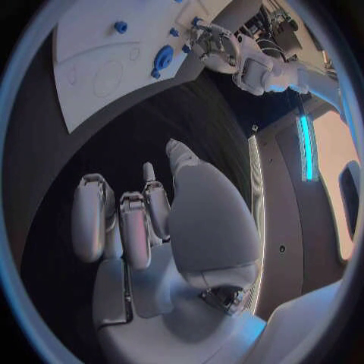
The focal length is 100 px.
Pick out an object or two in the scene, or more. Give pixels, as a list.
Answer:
- board [84,45]

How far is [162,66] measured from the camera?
203 millimetres

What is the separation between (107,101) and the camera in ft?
0.519

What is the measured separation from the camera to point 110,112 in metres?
0.205
